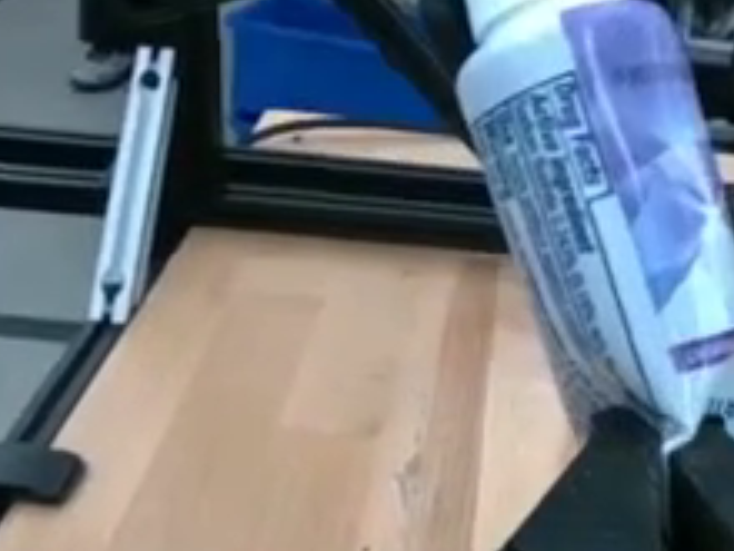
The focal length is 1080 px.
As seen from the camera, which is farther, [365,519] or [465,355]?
[465,355]

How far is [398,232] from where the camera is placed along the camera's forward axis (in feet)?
2.117

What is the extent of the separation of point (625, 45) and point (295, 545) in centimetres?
35.4

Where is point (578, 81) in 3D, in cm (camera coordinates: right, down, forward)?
(2.1, -1.9, 10.5)

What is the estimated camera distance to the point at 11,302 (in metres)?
2.215

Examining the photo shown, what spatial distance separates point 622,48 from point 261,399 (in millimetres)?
424

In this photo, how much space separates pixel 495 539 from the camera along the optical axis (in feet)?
1.421

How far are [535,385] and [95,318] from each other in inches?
8.78

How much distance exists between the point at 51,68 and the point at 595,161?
11.003 ft

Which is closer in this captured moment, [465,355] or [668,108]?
[668,108]

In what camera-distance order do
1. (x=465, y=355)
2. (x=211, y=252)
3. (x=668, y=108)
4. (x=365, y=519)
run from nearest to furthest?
1. (x=668, y=108)
2. (x=365, y=519)
3. (x=465, y=355)
4. (x=211, y=252)

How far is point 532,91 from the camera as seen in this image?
106mm

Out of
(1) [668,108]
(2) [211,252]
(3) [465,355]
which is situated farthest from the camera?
(2) [211,252]

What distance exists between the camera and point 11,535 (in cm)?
43.9

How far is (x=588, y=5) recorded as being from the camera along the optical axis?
0.107 meters

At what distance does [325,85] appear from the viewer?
93.09 inches

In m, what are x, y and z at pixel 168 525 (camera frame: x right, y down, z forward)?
(-0.075, 0.098, 0.441)

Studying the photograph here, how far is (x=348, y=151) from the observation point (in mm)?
741

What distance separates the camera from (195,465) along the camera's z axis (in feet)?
1.553

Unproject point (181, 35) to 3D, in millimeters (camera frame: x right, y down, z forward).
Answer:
(-96, -129, 604)

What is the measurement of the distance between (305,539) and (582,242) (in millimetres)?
351

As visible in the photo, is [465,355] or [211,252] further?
[211,252]

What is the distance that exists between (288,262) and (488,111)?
1.702 feet
